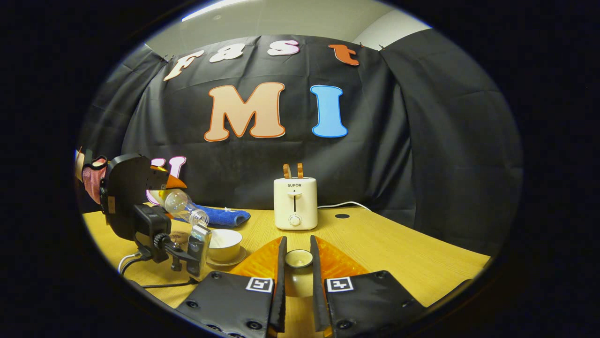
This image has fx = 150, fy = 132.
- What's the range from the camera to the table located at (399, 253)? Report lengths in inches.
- approx. 9.1 inches
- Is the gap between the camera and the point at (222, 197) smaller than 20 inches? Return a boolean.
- false
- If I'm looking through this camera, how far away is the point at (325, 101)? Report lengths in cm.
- approx. 67.2 centimetres
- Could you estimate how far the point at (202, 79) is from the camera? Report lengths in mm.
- approx. 578 millimetres
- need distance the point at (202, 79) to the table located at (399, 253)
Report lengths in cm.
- approx. 119.6 centimetres
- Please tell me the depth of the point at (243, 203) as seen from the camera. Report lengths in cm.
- approx. 70.8 centimetres
